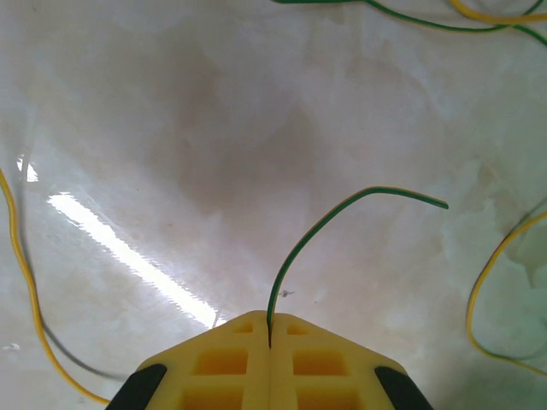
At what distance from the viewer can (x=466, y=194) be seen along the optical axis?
146 millimetres

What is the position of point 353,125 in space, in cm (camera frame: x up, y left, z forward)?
(3.1, -3.2, 12.7)

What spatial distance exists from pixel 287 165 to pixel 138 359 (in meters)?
0.10

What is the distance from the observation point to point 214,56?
0.11 metres

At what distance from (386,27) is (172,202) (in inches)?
3.91

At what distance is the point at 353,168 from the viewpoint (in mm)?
132

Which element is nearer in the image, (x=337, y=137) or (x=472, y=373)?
(x=337, y=137)

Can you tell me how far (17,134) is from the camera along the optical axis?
0.11 metres

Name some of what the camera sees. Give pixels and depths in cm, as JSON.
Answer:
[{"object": "table", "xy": [171, 128], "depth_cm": 11.5}]

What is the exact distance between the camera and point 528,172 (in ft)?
0.49

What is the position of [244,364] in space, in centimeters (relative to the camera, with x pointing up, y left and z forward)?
(-3.4, 0.5, 7.3)

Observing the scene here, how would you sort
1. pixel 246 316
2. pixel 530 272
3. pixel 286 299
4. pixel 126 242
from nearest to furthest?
pixel 246 316 → pixel 126 242 → pixel 286 299 → pixel 530 272

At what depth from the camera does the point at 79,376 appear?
136 mm

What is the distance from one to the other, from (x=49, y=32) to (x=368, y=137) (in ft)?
0.37

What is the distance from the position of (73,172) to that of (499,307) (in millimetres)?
205

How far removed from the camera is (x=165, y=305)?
0.13 metres

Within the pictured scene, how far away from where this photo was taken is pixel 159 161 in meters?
0.12

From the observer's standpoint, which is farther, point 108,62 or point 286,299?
point 286,299
